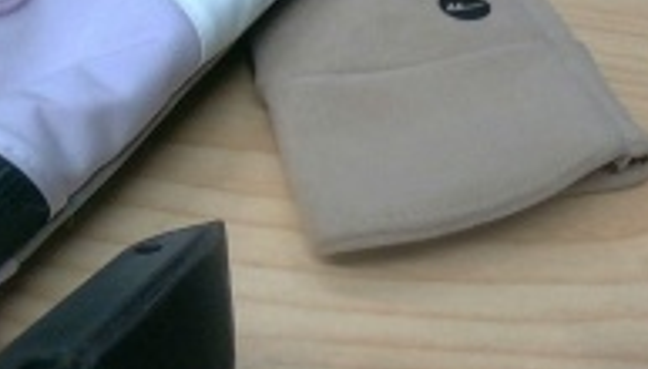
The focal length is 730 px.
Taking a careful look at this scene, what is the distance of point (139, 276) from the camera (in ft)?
0.262

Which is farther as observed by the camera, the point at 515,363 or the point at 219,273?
the point at 515,363

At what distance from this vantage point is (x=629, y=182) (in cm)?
16.7

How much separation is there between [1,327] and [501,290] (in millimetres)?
94

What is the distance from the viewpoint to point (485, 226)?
15.8cm

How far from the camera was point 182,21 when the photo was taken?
16.6cm

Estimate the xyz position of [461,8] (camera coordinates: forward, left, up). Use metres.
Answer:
(0.200, -0.038, 0.048)

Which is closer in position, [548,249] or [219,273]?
[219,273]

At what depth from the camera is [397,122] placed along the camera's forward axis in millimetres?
171

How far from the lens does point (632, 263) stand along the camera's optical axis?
14.9 cm

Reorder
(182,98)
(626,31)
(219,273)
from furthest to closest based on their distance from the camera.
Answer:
1. (626,31)
2. (182,98)
3. (219,273)

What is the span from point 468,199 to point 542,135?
2.7 cm

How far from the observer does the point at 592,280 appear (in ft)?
0.479

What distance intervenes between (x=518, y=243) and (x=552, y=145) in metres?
0.025

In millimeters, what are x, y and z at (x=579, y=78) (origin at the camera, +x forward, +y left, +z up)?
(177, -64, 27)

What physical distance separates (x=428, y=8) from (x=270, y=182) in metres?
0.069

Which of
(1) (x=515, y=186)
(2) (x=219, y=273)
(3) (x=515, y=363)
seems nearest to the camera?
(2) (x=219, y=273)

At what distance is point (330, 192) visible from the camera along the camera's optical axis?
159mm

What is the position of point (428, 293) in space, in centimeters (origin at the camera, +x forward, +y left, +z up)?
(14.6, -2.1, -2.2)

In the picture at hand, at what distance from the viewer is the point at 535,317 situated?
140 mm

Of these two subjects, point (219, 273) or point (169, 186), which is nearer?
point (219, 273)

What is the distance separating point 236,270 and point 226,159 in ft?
0.111
